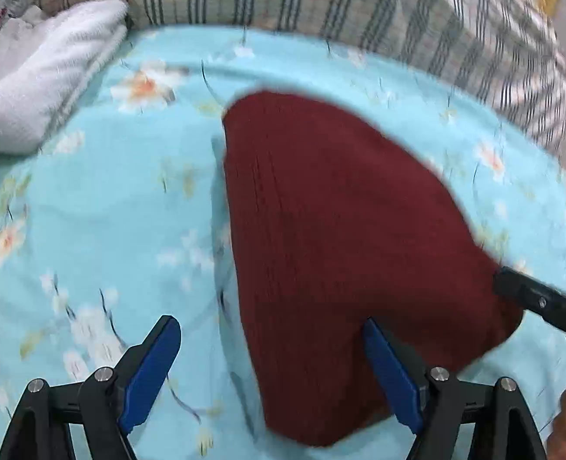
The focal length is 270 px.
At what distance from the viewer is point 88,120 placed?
0.740 ft

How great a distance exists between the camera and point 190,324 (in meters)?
0.154

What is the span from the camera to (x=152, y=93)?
10.61 inches

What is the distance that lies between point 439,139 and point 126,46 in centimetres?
53.4

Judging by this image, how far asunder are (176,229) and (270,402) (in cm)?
13.7

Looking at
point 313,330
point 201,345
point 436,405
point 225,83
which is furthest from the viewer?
point 225,83

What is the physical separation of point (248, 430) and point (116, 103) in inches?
13.88

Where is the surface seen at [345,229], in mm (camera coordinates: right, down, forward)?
(33, -1, 139)

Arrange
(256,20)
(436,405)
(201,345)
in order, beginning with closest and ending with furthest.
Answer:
(436,405), (201,345), (256,20)

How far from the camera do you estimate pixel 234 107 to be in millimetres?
209

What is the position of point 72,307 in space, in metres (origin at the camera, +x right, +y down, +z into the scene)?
(-0.142, 0.051, 0.134)

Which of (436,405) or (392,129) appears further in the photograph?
(392,129)

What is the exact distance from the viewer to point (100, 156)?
0.674 feet

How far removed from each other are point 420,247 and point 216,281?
133 millimetres

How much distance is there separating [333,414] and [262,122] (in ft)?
0.615

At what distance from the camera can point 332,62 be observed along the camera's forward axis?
37.3cm

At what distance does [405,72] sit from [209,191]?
0.429 m

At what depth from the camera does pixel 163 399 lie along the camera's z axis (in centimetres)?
12.2

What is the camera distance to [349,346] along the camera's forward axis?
11.1 cm

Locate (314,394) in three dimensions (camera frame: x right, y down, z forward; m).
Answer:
(0.015, 0.073, 0.103)

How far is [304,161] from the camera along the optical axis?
16.4 cm

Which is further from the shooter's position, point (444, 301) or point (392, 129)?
point (392, 129)

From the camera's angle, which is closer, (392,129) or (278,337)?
(278,337)
